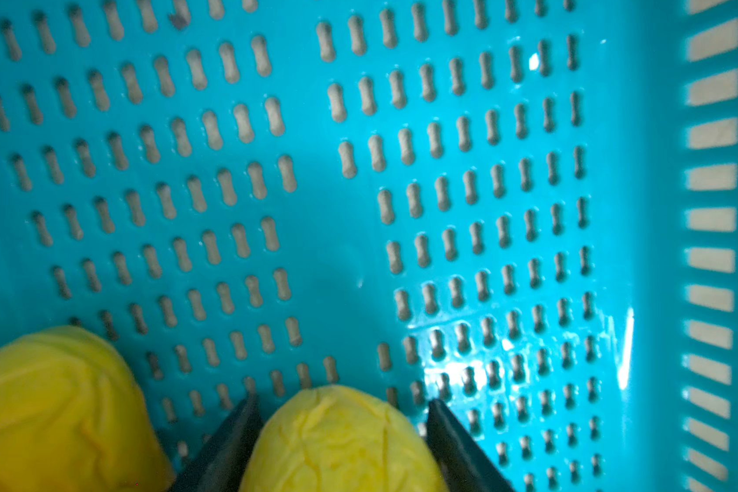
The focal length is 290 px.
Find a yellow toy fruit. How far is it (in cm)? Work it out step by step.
Pixel: (338, 454)
Opposite edges: (252, 452), (431, 452)
Apparent span = 431 - 252 = 179 px
Physical span ~ 4.3 cm
Distance from the camera = focal length * physical span / apparent span = 290 * 4.3 / 179 = 7.0 cm
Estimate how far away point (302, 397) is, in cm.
7.8
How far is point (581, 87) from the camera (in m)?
0.088
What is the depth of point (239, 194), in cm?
8.5
